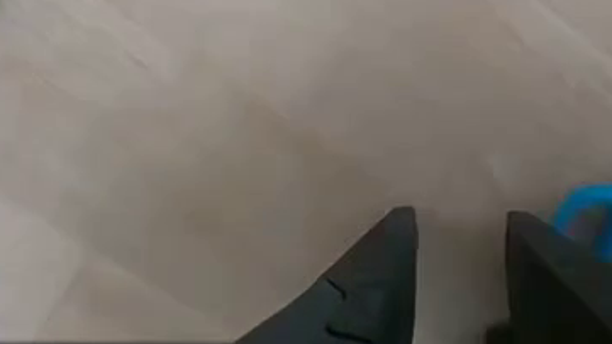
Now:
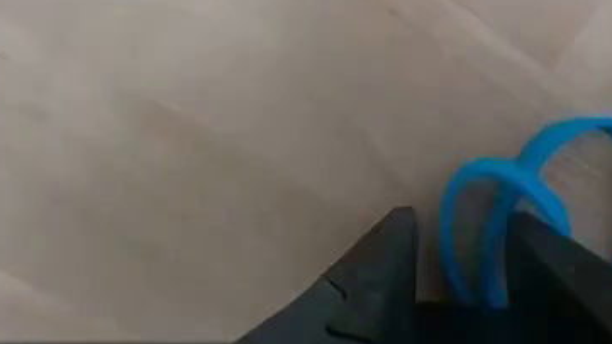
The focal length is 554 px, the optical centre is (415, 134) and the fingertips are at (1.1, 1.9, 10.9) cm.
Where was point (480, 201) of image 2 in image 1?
[591, 226]
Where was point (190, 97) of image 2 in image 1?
[304, 106]
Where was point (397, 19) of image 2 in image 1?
[514, 42]
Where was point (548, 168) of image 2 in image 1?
out of view
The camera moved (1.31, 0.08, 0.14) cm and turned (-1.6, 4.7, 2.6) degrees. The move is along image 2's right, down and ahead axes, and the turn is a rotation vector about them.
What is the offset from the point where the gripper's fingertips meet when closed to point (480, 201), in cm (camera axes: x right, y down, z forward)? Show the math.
In image 1: (591, 226)
Lens distortion: small
With the camera's turn undone = (591, 226) rotated by (1.6, -4.7, -2.6) degrees = (545, 201)
Parallax in x = 545 - 480 = 65 px
Pixels from centre = 545 - 415 = 130 px
Depth = (focal length · move right - pixels from centre · move ahead) / parallax = (554 · 1.31 - 130 · 0.14) / 65 = (725.74 - 18.2) / 65 = 707.54 / 65 = 10.9 cm
Right of the camera = (x - centre x) · depth / focal length = (480 - 415) · 10.9 / 554 = 1.3 cm
Down from the camera = (y - centre y) · depth / focal length = (201 - 134) · 10.9 / 554 = 1.3 cm
Offset = (right, down, depth) - fingertips = (1.3, 1.3, 10.9) - (1.1, 1.9, 10.9) = (0.2, -0.6, 0.0) cm
Between the fingers? yes
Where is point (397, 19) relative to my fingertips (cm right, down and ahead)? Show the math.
In image 1: (514, 42)
Lens distortion: small
With the camera's turn undone = (514, 42) rotated by (1.6, -4.7, -2.6) degrees = (463, 24)
Parallax in x = 463 - 397 = 66 px
Pixels from centre = 463 - 415 = 48 px
Depth = (focal length · move right - pixels from centre · move ahead) / parallax = (554 · 1.31 - 48 · 0.14) / 66 = (725.74 - 6.72) / 66 = 719.02 / 66 = 10.9 cm
Right of the camera = (x - centre x) · depth / focal length = (397 - 415) · 10.9 / 554 = -0.4 cm
Down from the camera = (y - centre y) · depth / focal length = (19 - 134) · 10.9 / 554 = -2.3 cm
Offset = (right, down, depth) - fingertips = (-0.4, -2.3, 10.9) - (1.1, 1.9, 10.9) = (-1.5, -4.2, 0.0) cm
Between the fingers? no
